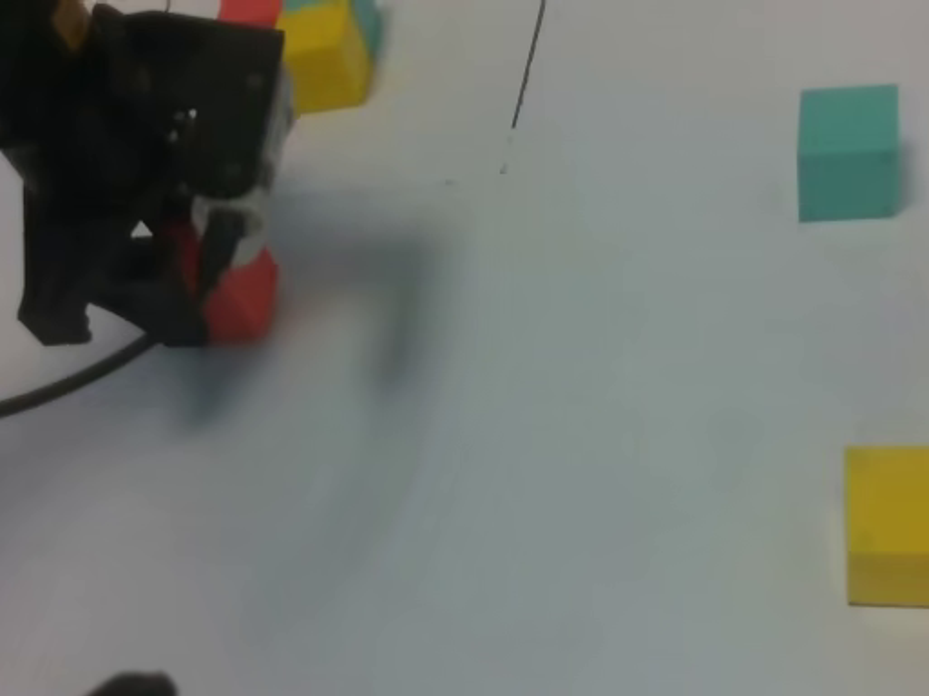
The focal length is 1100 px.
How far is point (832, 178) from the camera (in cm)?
44.3
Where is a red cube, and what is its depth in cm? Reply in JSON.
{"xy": [241, 292], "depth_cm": 45.8}
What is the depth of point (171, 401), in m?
0.46
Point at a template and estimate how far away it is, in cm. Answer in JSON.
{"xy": [325, 53], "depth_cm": 54.1}
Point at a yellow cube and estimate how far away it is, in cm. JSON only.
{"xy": [913, 526], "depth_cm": 33.5}
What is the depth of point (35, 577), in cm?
41.9
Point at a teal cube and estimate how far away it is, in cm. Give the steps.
Location: (848, 154)
Endpoints: (846, 88), (851, 220)
Apparent size = √((851 - 846)² + (220 - 88)²) = 132 px
Real size ≈ 5.3 cm
Distance from the camera = focal length × real size / apparent size = 1100 × 5.3 / 132 = 44.2 cm
